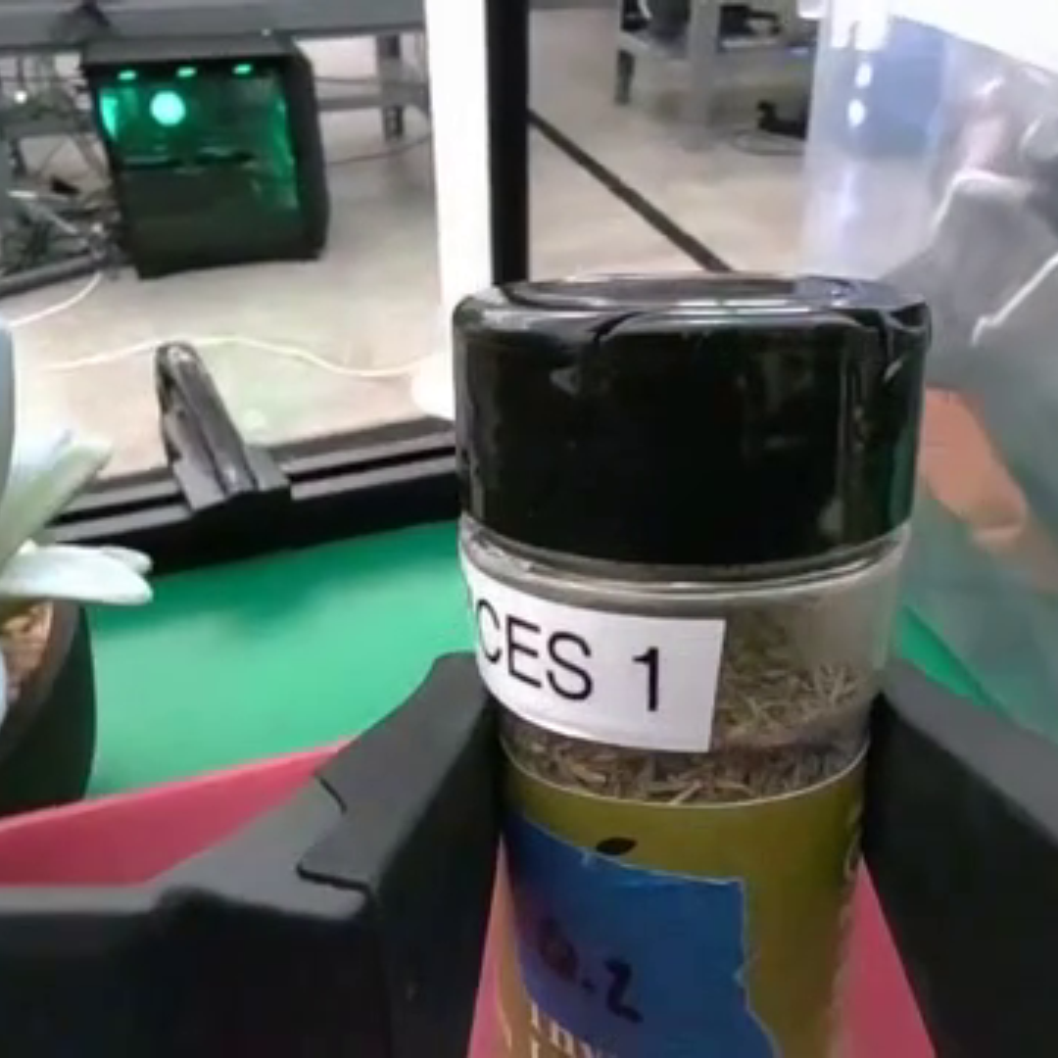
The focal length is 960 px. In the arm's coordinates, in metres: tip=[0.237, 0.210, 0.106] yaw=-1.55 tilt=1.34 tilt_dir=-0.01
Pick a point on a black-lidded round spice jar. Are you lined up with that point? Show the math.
Black-lidded round spice jar: pixel (686, 559)
Going straight down, the gripper lands at: (670, 703)
Offset right in the image ≈ -0.005 m
Offset up in the image ≈ -0.021 m, after correcting for the viewing angle (in raw pixels, the point is above the landing spot)
Image right, in the arm's axes = (cos(yaw), sin(yaw)) = (cos(-1.55), sin(-1.55)) = (0.021, -1.000)
Image up, in the arm's axes = (-sin(yaw), cos(yaw)) = (1.000, 0.021)
Move = offset right × image right + offset up × image up = -0.005 × (0.021, -1.000) + (-0.021) × (1.000, 0.021) = (-0.021, 0.005) m
Target = tip + move = (0.237, 0.210) + (-0.021, 0.005) = (0.216, 0.215) m
Length of the move = √((-0.021)² + 0.005²) = 0.022 m
Lined up (within 0.02 m)? 0.022 ≥ 0.02, so no
